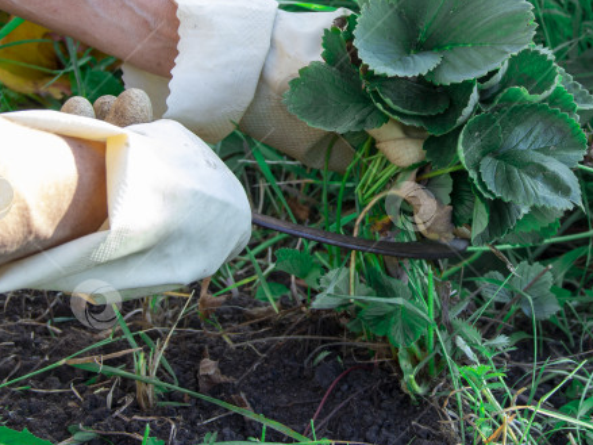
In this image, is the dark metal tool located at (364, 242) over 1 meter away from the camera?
No

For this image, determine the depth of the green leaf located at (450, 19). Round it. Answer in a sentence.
The distance from the camera to the green leaf located at (450, 19) is 0.77 meters.

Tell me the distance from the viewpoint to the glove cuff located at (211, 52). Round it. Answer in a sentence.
From the viewpoint of this photo, the glove cuff located at (211, 52) is 0.88 meters away.

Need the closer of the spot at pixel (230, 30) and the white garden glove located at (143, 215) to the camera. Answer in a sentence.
In the comparison between the spot at pixel (230, 30) and the white garden glove located at (143, 215), the closer to the camera is the white garden glove located at (143, 215).

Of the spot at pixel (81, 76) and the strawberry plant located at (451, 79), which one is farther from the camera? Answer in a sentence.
Seen from the camera, of the strawberry plant located at (451, 79) and the spot at pixel (81, 76) the further one is the spot at pixel (81, 76).

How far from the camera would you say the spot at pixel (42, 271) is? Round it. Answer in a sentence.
In this image, the depth of the spot at pixel (42, 271) is roughly 0.72 meters.

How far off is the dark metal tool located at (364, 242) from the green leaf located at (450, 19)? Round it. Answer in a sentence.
The direct distance between the green leaf located at (450, 19) and the dark metal tool located at (364, 242) works out to 0.14 meters.

